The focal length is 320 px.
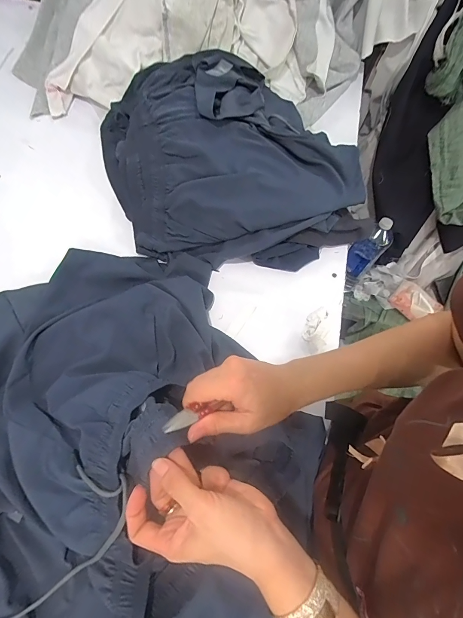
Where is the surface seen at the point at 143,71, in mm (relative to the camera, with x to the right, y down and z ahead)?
(-166, -449, 611)

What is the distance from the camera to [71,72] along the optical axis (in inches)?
25.31

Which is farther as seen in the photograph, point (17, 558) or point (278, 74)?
point (278, 74)

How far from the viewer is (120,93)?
0.645 meters

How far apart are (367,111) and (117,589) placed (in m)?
1.137

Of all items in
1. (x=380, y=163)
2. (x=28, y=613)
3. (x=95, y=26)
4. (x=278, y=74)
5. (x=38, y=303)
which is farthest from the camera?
(x=380, y=163)

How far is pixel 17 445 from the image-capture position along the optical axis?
15.12 inches

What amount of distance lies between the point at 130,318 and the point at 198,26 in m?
0.558

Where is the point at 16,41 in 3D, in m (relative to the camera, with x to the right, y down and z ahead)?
(-0.478, -0.592, 0.718)

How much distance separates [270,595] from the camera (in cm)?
23.5

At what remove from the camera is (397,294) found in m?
1.033

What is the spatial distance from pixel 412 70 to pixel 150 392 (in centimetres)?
87.8

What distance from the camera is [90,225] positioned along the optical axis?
0.593m

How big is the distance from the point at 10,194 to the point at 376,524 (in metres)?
0.745

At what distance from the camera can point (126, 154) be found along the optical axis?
1.793 feet

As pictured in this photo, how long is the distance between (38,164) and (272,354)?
576 millimetres

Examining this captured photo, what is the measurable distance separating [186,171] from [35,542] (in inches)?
21.78

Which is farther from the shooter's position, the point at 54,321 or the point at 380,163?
the point at 380,163

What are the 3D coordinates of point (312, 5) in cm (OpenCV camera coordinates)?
(15.5, -58.5, 62.4)

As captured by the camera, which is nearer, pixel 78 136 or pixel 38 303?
pixel 38 303

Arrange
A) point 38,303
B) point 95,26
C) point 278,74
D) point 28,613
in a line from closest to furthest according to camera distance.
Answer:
point 28,613 → point 38,303 → point 95,26 → point 278,74

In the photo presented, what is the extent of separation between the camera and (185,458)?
0.962 feet

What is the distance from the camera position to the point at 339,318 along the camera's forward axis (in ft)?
1.804
